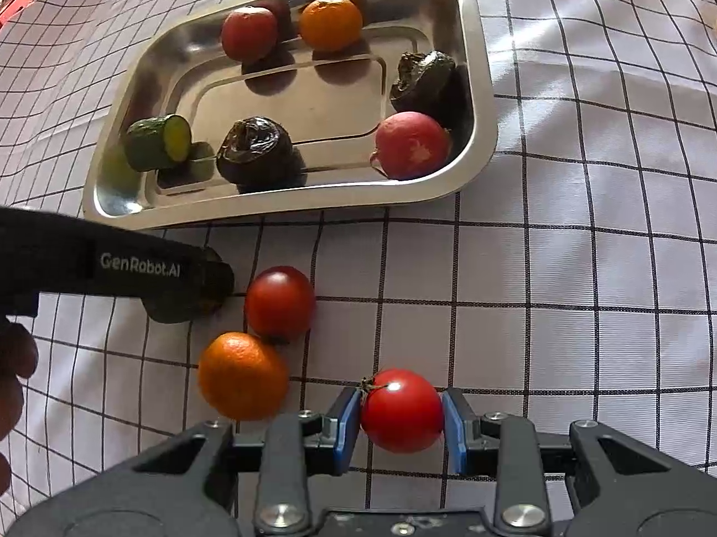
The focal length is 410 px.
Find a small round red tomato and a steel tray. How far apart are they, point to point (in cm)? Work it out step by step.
Small round red tomato: at (402, 416), depth ≈ 12.7 cm
Steel tray: at (332, 105), depth ≈ 23.2 cm
Difference in the image plane ≈ 16.4 cm
Depth difference = 23.2 - 12.7 = 10.5 cm
Straight-line distance = sqrt(difference in the image plane^2 + depth difference^2) = sqrt(16.4^2 + 10.5^2) = 19.5 cm
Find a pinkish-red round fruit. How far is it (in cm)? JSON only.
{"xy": [411, 142], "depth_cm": 18.4}
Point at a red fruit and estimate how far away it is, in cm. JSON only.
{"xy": [249, 35], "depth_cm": 22.1}
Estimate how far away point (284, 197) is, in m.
0.18
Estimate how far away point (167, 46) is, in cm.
23.9
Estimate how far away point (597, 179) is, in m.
0.20
